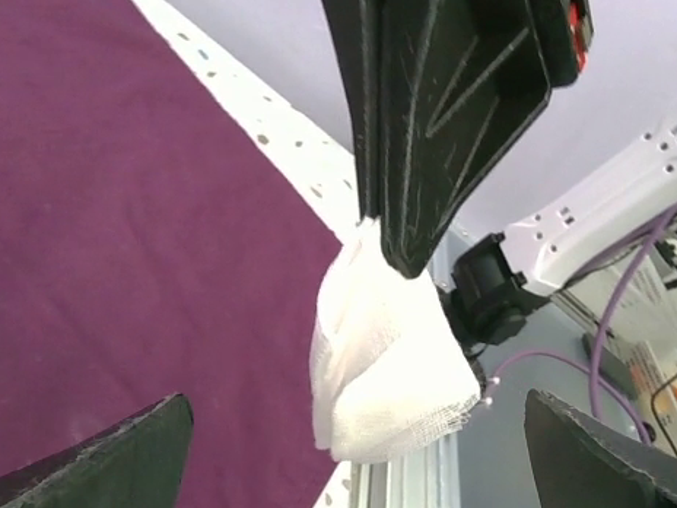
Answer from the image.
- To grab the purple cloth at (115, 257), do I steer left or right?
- Left
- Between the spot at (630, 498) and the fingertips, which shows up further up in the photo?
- The fingertips
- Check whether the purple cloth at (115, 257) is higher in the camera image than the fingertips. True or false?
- True
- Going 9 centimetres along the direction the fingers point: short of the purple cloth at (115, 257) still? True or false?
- True
